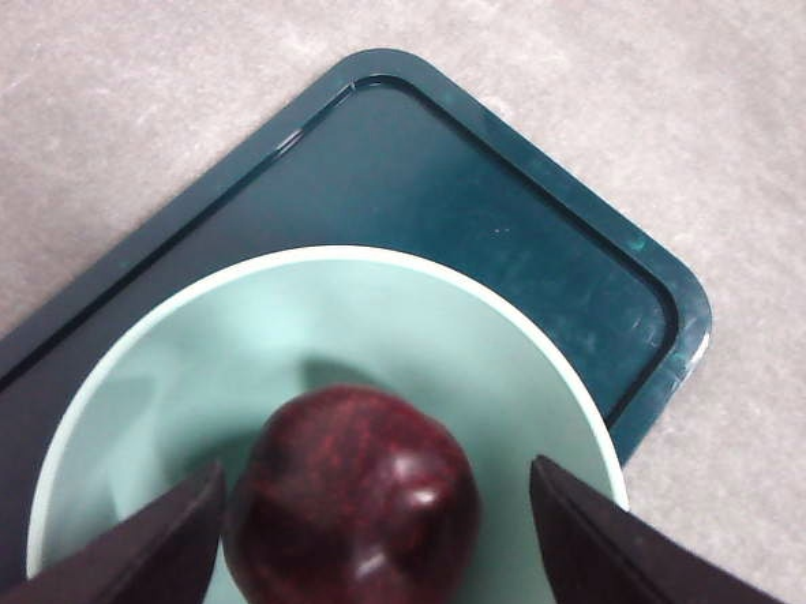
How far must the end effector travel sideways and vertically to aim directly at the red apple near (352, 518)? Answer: left 0.6 centimeters, down 0.9 centimeters
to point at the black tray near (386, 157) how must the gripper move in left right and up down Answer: right 0.1 centimeters, up 5.1 centimeters
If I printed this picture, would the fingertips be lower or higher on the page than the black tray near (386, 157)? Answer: lower
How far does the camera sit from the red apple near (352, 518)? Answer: 12.5 centimeters
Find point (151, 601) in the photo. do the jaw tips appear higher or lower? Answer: higher
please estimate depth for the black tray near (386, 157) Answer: 22.3 centimeters
